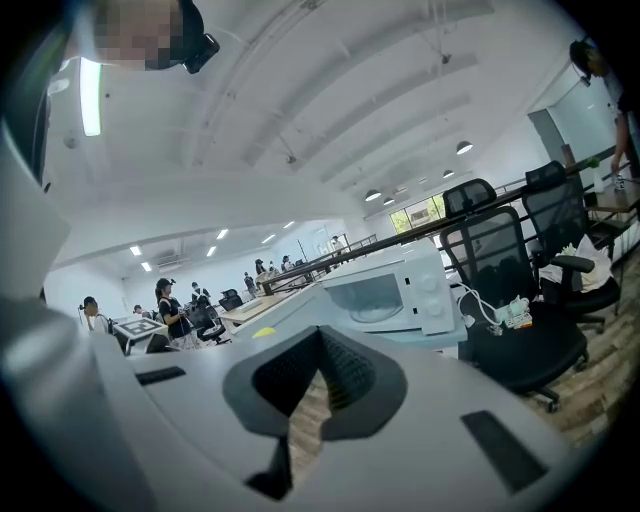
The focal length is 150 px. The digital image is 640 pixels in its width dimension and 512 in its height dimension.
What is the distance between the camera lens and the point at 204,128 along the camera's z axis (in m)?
1.469

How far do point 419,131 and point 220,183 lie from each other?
5.454 m

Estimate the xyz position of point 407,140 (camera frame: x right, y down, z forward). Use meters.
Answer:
(2.695, -3.417, 3.647)

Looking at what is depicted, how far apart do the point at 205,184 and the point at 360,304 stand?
10.843 ft

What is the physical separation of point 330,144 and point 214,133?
2.715 m

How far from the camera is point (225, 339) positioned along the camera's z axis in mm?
2465

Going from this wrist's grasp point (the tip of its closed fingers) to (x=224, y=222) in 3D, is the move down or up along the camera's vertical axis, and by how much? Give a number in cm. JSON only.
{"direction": "up", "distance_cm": 59.7}

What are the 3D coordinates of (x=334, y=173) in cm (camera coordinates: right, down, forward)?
(48.7, -259.0, 468.1)

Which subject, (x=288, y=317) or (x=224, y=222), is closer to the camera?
(x=288, y=317)

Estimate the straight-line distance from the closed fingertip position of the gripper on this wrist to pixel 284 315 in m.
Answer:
0.361

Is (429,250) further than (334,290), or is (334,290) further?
(334,290)

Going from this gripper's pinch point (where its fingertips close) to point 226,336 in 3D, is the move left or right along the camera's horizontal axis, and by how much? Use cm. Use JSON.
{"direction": "left", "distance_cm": 186.7}

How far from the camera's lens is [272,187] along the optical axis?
361.7 cm

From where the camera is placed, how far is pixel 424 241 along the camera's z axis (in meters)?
0.514

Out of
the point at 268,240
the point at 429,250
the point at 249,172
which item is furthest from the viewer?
the point at 268,240

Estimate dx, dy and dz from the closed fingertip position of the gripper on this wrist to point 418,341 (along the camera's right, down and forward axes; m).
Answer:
(0.311, 0.225, 0.271)

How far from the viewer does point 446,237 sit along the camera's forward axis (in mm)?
723

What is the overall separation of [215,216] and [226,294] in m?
1.448

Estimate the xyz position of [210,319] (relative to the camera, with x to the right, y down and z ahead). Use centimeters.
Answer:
(-226.8, 141.4, 258.5)

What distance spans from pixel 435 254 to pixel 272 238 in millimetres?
5515

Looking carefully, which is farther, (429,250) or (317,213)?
(317,213)

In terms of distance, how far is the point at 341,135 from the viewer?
124.74 inches

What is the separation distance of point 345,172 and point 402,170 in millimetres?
2385

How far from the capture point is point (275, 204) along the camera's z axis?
3561 mm

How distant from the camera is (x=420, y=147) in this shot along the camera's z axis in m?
3.980

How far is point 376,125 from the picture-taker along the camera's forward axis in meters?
3.064

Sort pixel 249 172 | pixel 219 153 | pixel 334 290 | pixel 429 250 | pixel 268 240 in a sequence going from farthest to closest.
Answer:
pixel 268 240, pixel 249 172, pixel 219 153, pixel 334 290, pixel 429 250
